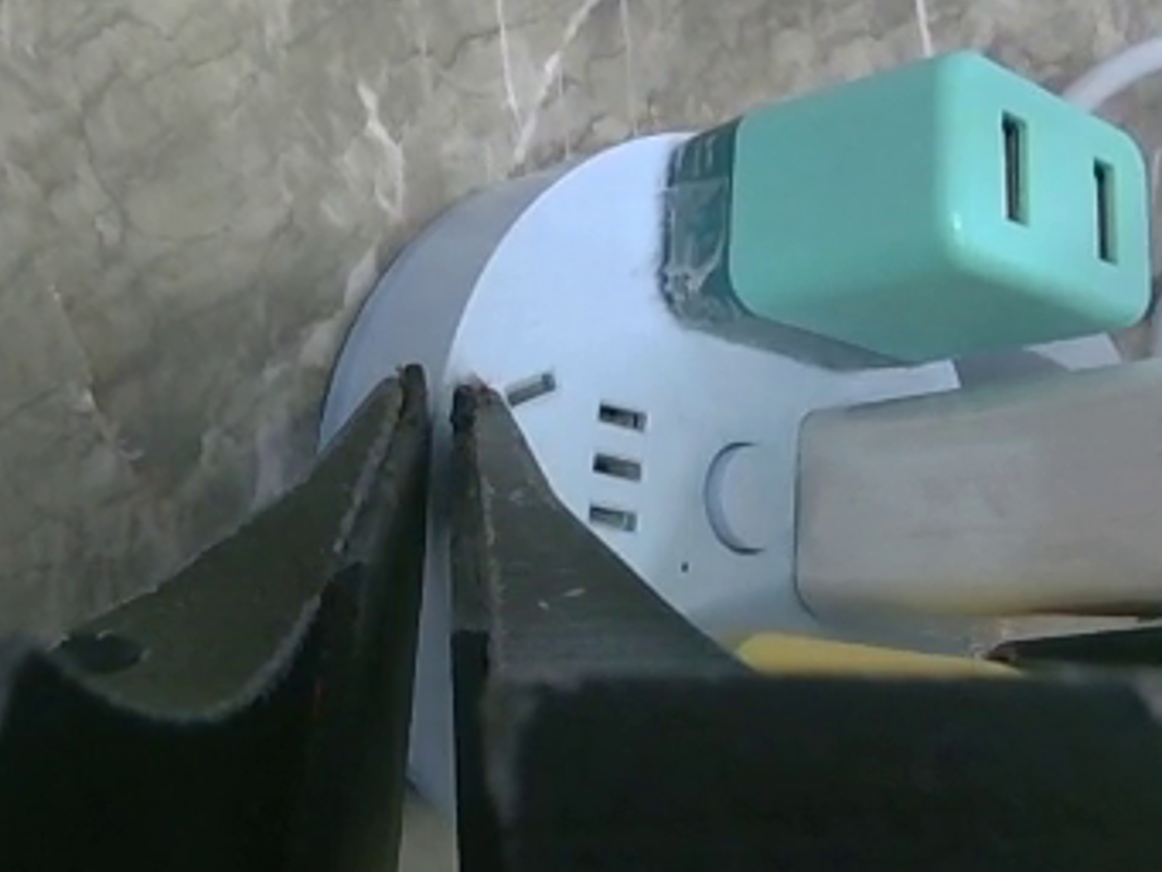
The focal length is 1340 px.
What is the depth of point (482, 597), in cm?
8.8
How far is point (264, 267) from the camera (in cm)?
17.5
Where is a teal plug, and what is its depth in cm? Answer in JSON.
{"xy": [918, 212], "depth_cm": 14.3}
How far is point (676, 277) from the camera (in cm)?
17.0
